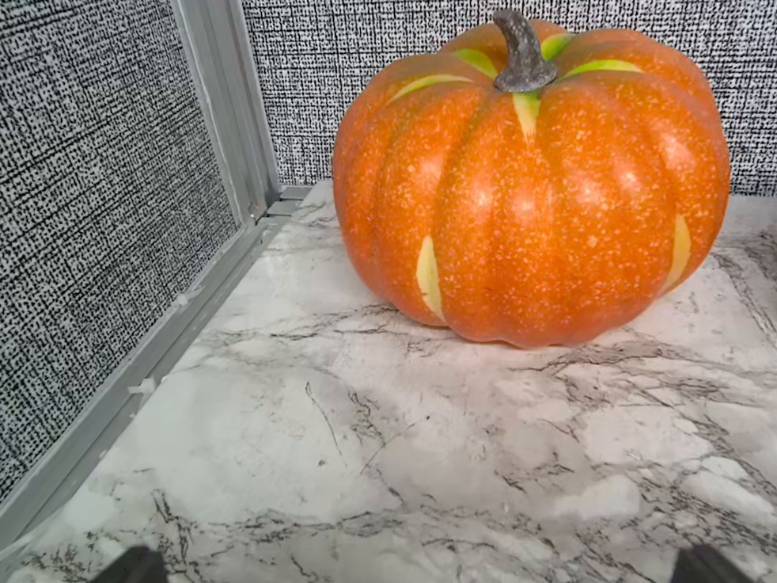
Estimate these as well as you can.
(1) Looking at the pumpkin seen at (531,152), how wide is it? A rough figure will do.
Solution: Something like 8 in.
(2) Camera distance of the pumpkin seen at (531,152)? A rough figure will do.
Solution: About 9 in from the camera.
